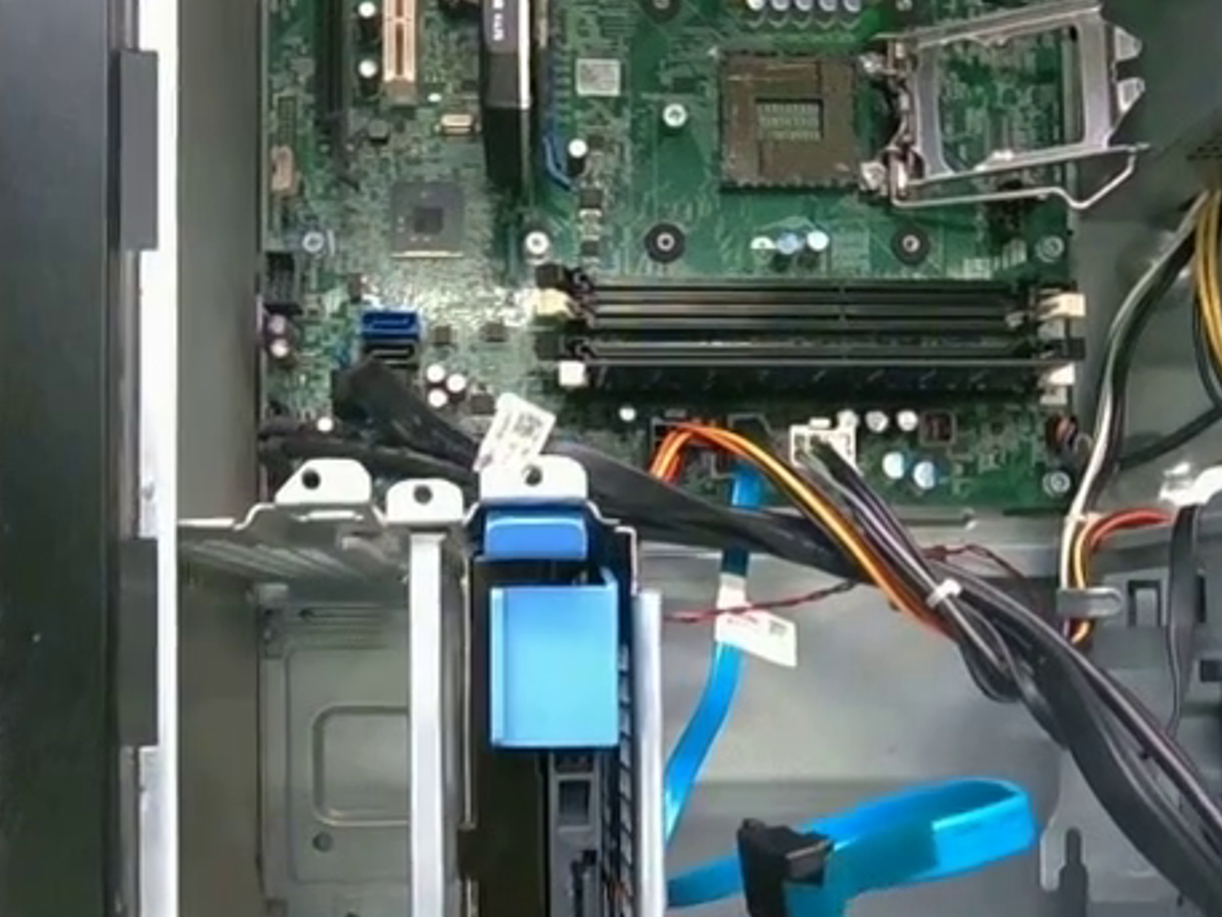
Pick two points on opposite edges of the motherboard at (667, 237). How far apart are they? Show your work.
Physical span ≈ 24.3 cm
Endpoints: (266, 237), (1068, 237)
Span in the image = 1068 - 266 = 802 px
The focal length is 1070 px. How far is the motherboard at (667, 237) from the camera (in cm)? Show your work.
Depth = focal length × physical span / span in the image = 1070 × 24.3 / 802 = 32.4 cm
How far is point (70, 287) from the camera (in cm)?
15.6
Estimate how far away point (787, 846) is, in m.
0.195
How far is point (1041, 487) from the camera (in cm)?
32.1
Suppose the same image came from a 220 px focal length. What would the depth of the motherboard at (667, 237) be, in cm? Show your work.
Depth = focal length × physical span / span in the image = 220 × 24.3 / 802 = 6.7 cm
